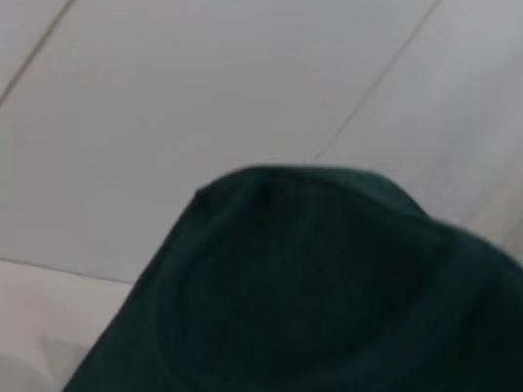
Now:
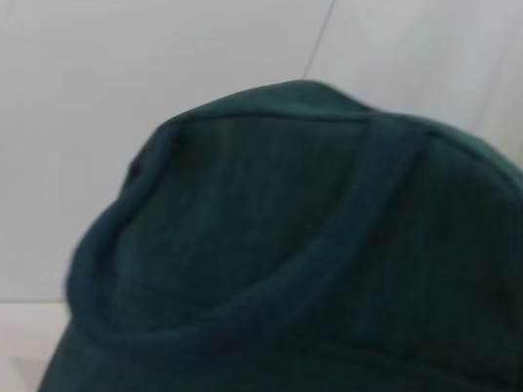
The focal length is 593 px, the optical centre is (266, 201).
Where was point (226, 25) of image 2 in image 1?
[306, 46]
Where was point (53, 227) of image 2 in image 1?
[90, 203]
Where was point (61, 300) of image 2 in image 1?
[76, 272]
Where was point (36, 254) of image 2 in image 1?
[67, 224]
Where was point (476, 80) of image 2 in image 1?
[512, 143]
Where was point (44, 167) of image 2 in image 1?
[100, 145]
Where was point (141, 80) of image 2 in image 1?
[214, 82]
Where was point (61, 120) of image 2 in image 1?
[130, 104]
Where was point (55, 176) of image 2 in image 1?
[107, 155]
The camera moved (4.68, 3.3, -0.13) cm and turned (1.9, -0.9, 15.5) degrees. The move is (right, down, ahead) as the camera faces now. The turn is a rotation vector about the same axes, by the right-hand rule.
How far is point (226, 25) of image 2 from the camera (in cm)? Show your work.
Match in image 1: (306, 46)
Lens distortion: small
Corrected for the turn = (306, 46) rotated by (-1.9, 0.9, -15.5) degrees = (275, 60)
Disparity in x = 275 - 226 = 49 px
Pixels from centre = 275 - 266 = 9 px
Depth = (focal length * move right - pixels from centre * move ahead) / disparity = (593 * 4.68 - 9 * (-0.13)) / 49 = (2775.24 - (-1.17)) / 49 = 2776.41 / 49 = 56.7 cm
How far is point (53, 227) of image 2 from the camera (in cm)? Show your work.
Match in image 1: (90, 203)
Lens distortion: small
Corrected for the turn = (90, 203) rotated by (-1.9, 0.9, -15.5) degrees = (109, 268)
Disparity in x = 109 - 53 = 56 px
Pixels from centre = 109 - 266 = -157 px
Depth = (focal length * move right - pixels from centre * move ahead) / disparity = (593 * 4.68 - (-157) * (-0.13)) / 56 = (2775.24 - 20.41) / 56 = 2754.83 / 56 = 49.2 cm
